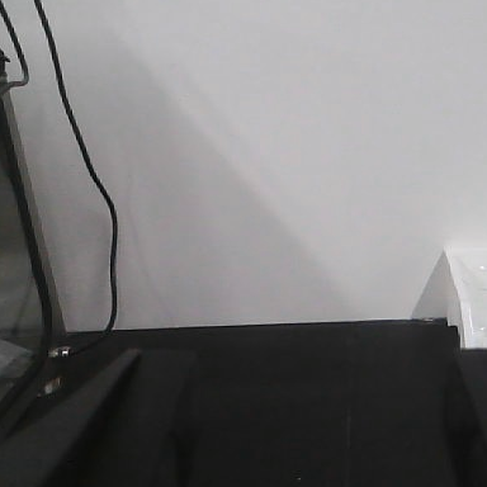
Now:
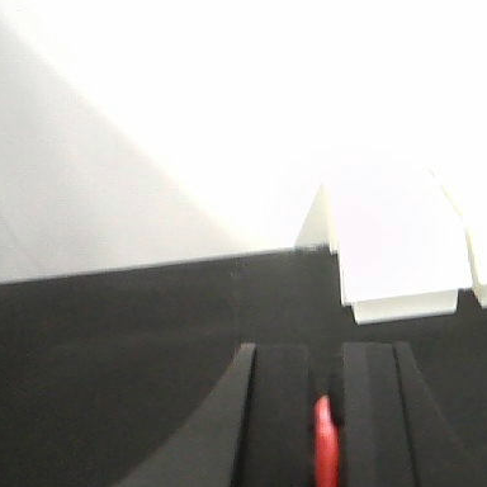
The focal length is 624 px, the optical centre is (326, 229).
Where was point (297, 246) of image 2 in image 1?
[414, 318]
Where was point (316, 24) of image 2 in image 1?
[447, 101]
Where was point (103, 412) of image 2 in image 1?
[220, 457]
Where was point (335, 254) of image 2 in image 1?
[454, 326]
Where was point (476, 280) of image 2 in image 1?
out of view
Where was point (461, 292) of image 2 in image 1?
out of view
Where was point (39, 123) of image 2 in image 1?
[188, 184]
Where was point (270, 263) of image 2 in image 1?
[387, 331]
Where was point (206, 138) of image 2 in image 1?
[334, 205]
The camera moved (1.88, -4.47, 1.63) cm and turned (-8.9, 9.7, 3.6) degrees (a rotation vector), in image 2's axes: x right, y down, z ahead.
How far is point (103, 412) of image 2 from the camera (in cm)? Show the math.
In image 1: (220, 457)
Lens distortion: small
Corrected for the turn = (220, 457) rotated by (8.9, -9.7, -3.6) degrees = (126, 368)
Disparity in y = 368 - 412 = -44 px
Pixels from centre = 368 - 229 = 139 px
Depth = (focal length · move down - pixels from centre · move ahead) / disparity = (624 · (-4.47) - 139 · 1.63) / (-44) = (-2789.28 - 226.57) / (-44) = -3015.85 / (-44) = 68.5 cm
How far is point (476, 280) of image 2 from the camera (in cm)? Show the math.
In image 1: out of view, so can't triangulate
Depth by eye ≈ 76.9 cm
